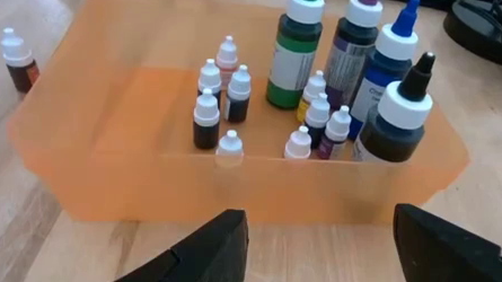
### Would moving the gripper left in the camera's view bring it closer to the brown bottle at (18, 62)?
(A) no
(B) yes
B

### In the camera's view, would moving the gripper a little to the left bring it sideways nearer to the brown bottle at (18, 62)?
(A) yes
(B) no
A

